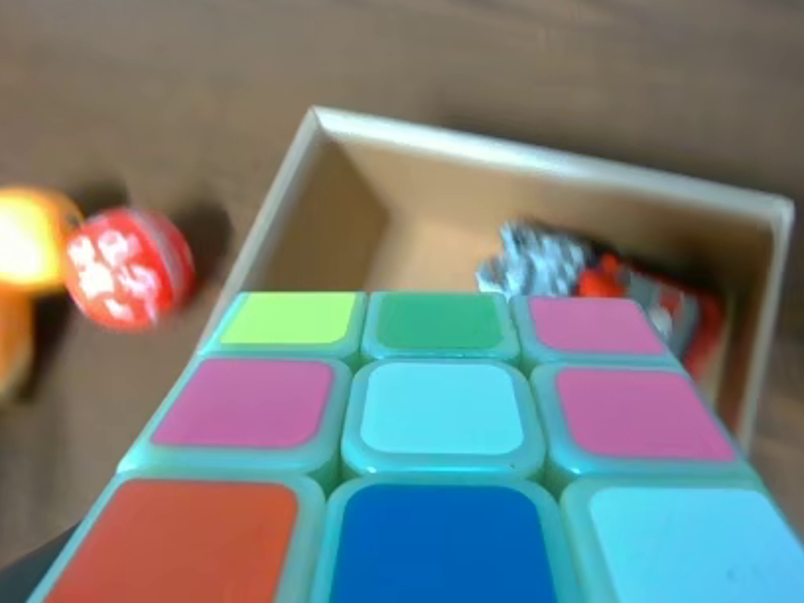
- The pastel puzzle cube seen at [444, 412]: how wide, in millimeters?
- 23 millimeters
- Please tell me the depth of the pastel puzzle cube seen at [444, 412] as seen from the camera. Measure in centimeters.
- 7.7 centimeters
